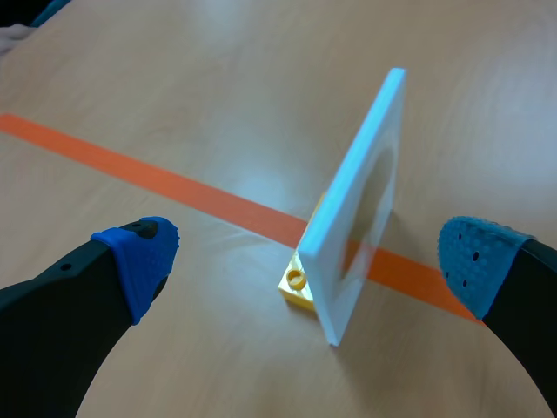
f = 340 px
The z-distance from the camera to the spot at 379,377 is 16.0 cm.
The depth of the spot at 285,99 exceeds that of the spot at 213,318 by 7.5 cm.
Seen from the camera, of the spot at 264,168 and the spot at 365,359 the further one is the spot at 264,168.
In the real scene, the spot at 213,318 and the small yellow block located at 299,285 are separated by 5.3 cm, point to point.
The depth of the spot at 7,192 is 27.0 cm.
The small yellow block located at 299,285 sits 17.6 cm from the camera.
